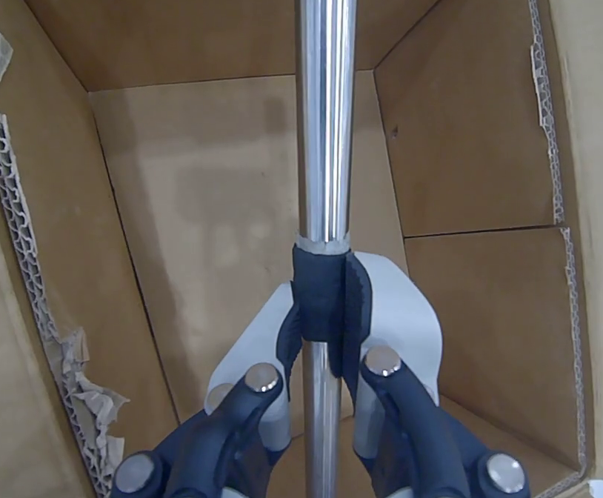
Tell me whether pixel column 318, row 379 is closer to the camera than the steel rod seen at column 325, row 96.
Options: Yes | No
No
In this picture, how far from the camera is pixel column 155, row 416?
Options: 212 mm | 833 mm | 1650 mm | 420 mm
212 mm
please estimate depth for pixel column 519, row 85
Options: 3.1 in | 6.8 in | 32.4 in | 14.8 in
6.8 in
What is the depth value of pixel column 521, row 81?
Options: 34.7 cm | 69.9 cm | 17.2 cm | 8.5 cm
17.2 cm
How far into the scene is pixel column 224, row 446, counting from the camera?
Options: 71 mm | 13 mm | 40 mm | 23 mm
71 mm
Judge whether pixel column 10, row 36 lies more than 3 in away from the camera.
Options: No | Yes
Yes
